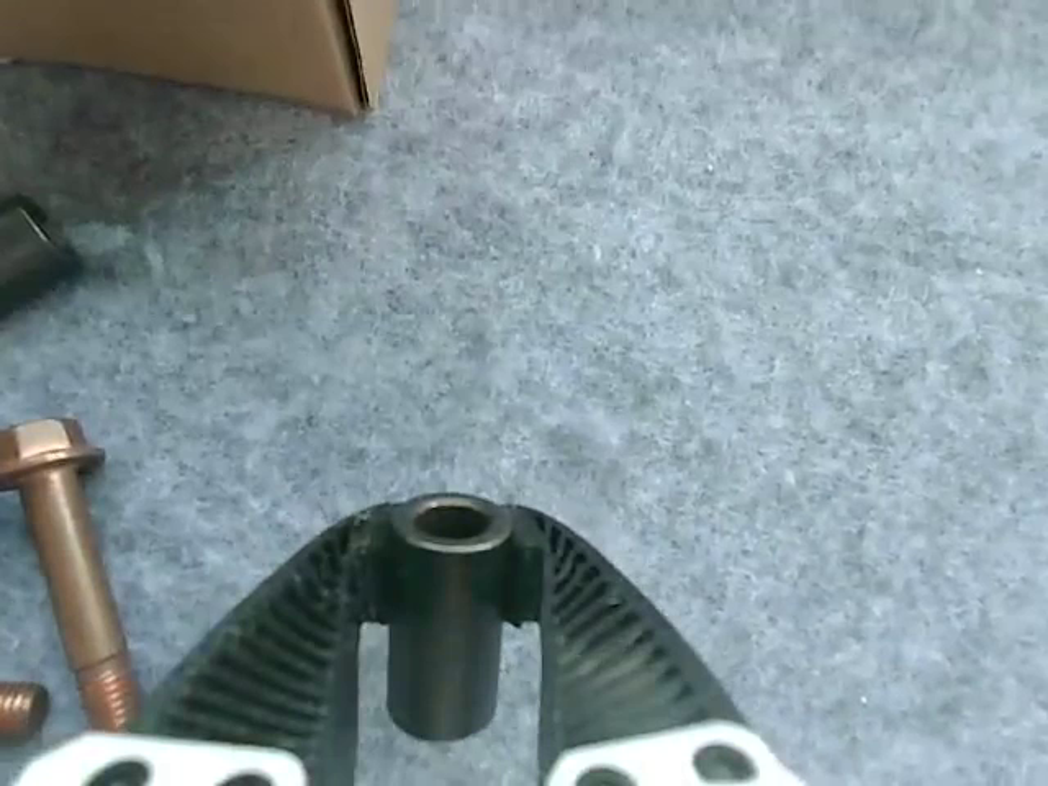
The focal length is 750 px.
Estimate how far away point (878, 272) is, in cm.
16.4
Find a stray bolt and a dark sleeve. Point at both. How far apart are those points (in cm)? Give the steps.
Stray bolt: at (58, 555), depth ≈ 13.1 cm
Dark sleeve: at (439, 654), depth ≈ 10.9 cm
Difference in the image plane ≈ 7.0 cm
Depth difference = 13.1 − 10.9 = 2.2 cm
Straight-line distance = √(difference in the image plane² + depth difference²) = √(7.0² + 2.2²) = 7.3 cm
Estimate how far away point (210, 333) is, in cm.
15.3
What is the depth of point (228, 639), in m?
0.090
